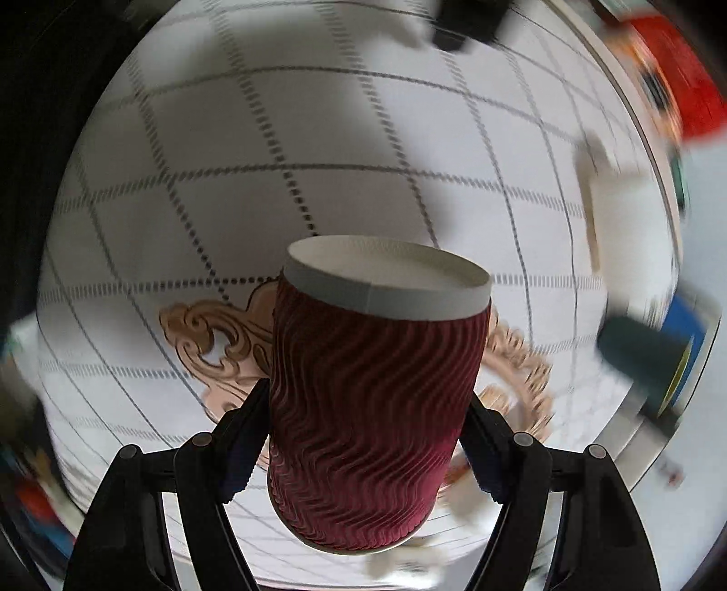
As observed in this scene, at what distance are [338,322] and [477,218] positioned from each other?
118 millimetres

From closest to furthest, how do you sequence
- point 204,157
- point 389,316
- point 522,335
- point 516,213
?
point 389,316 → point 204,157 → point 516,213 → point 522,335

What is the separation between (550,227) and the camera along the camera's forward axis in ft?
0.50

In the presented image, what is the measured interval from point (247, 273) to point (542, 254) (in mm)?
181

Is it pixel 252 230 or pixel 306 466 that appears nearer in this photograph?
pixel 306 466

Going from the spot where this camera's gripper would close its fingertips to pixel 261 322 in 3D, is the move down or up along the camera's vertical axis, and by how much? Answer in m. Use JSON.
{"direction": "up", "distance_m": 0.030}

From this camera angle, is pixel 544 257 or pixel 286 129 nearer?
pixel 286 129

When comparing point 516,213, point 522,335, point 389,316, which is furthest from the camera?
point 522,335

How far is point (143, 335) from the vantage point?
0.407 ft

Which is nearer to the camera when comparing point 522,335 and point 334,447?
point 334,447

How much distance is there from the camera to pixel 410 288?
2.36 inches

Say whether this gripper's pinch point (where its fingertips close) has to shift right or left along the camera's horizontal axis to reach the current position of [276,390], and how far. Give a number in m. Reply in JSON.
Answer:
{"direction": "left", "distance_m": 0.027}

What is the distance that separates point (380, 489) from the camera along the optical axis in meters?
0.07

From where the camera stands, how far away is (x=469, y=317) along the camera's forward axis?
0.224ft

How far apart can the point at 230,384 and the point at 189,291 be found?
0.187 ft

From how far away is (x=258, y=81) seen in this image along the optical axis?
9.8cm

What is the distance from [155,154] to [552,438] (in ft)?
1.36

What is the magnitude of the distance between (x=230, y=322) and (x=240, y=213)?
2.16 inches

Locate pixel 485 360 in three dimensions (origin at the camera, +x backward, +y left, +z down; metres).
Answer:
(-0.173, -0.083, 0.035)

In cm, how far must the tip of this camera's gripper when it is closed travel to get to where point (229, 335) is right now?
7.4

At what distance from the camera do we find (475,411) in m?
0.09

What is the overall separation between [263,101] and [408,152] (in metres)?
0.08

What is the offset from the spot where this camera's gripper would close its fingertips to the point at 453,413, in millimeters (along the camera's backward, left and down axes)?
(54, -26, -6)

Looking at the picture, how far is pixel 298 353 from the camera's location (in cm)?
7.0

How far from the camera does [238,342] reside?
13.8 centimetres

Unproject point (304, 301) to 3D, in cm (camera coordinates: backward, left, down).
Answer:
(-6.8, 1.4, -0.2)

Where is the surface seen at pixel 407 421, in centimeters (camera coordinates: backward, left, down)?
(-6.8, -1.2, 2.9)
